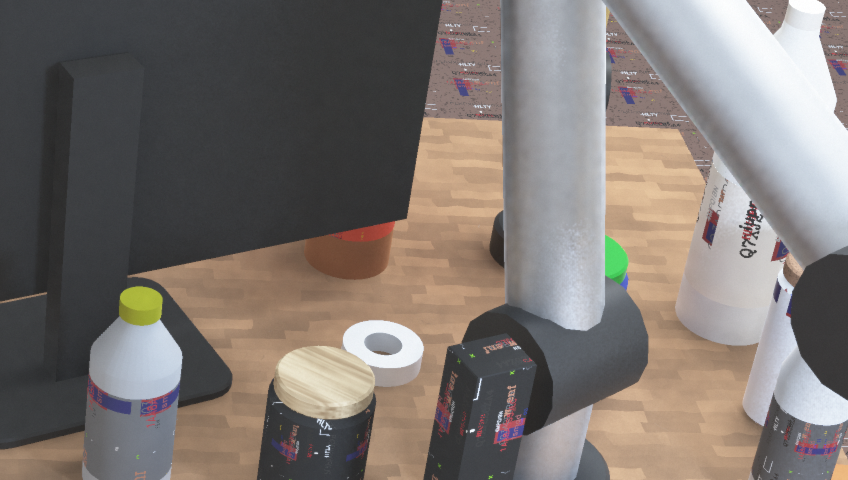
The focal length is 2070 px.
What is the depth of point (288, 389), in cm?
147.5
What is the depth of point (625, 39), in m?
4.076
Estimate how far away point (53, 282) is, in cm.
158.3
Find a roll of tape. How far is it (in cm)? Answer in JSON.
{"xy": [390, 343], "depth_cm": 172.6}
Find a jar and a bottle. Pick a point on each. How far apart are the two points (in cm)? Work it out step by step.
Jar: at (318, 417), depth ≈ 147.3 cm
Bottle: at (132, 394), depth ≈ 147.1 cm
Offset in the image plane ≈ 13.3 cm
Depth offset = 147.3 - 147.1 = 0.2 cm
Distance = sqrt(offset in the image plane^2 + depth offset^2) = sqrt(13.3^2 + 0.2^2) = 13.3 cm
